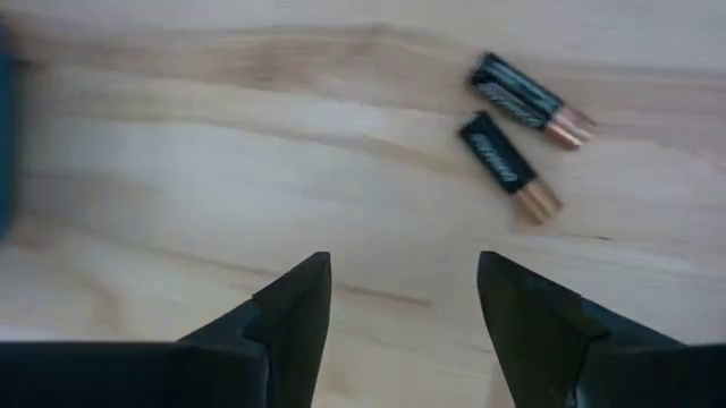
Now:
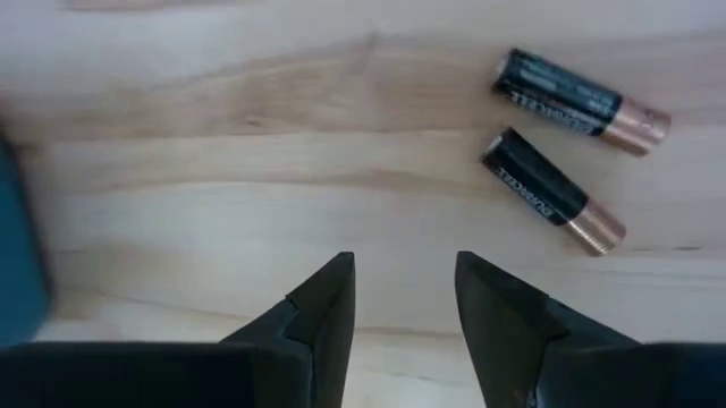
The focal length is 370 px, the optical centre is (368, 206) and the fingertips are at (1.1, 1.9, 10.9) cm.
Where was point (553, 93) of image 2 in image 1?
[514, 90]
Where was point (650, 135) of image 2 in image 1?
[580, 134]
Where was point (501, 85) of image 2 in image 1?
[476, 78]
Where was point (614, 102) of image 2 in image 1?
[557, 104]
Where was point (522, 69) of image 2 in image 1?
[493, 69]
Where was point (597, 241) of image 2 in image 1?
[539, 213]
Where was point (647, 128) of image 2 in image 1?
[577, 128]
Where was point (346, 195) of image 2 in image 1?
[334, 155]
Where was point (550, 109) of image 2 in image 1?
[511, 103]
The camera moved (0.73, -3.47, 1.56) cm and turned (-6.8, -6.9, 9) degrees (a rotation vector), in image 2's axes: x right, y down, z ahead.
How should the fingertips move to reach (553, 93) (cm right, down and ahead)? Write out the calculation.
Same point in image 1: (514, 90)
Lens distortion: small
With the camera's turn undone = (514, 90) rotated by (6.8, 6.9, -9) degrees = (551, 4)
Disparity in y = 4 - 93 = -89 px
Pixels from centre = 4 - 206 = -202 px
Depth = (focal length × move down - pixels from centre × move ahead) / disparity = (370 × (-3.47) - (-202) × 1.56) / (-89) = (-1283.9 - (-315.12)) / (-89) = -968.78 / (-89) = 10.9 cm
Right of the camera = (x - centre x) × depth / focal length = (553 - 368) × 10.9 / 370 = 5.5 cm
Down from the camera = (y - centre y) × depth / focal length = (93 - 206) × 10.9 / 370 = -3.3 cm
Offset = (right, down, depth) - fingertips = (5.5, -3.3, 10.9) - (1.1, 1.9, 10.9) = (4.4, -5.2, 0.0) cm
Would closing now pinch that exact spot? no
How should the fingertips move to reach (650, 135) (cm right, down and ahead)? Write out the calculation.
Same point in image 1: (580, 134)
Lens distortion: small
With the camera's turn undone = (580, 134) rotated by (6.8, 6.9, -9) degrees = (634, 39)
Disparity in y = 39 - 135 = -96 px
Pixels from centre = 39 - 206 = -167 px
Depth = (focal length × move down - pixels from centre × move ahead) / disparity = (370 × (-3.47) - (-167) × 1.56) / (-96) = (-1283.9 - (-260.52)) / (-96) = -1023.38 / (-96) = 10.7 cm
Right of the camera = (x - centre x) × depth / focal length = (650 - 368) × 10.7 / 370 = 8.2 cm
Down from the camera = (y - centre y) × depth / focal length = (135 - 206) × 10.7 / 370 = -2.1 cm
Offset = (right, down, depth) - fingertips = (8.2, -2.1, 10.7) - (1.1, 1.9, 10.9) = (7.1, -4.0, -0.2) cm
Would closing now pinch that exact spot? no
